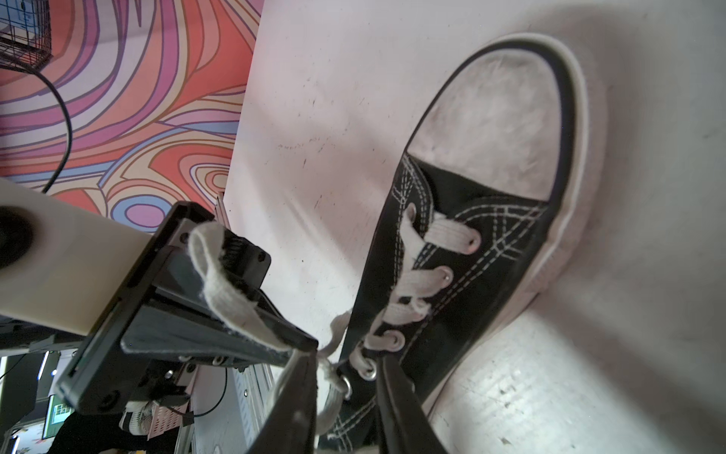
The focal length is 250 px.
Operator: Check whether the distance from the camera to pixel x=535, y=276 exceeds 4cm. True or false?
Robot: True
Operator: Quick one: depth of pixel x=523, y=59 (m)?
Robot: 0.088m from the camera.
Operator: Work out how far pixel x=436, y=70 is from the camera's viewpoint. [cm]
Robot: Maybe 15.9cm.
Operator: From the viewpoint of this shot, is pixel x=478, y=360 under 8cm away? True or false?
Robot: False
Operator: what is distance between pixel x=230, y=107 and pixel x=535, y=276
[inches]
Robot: 24.9in
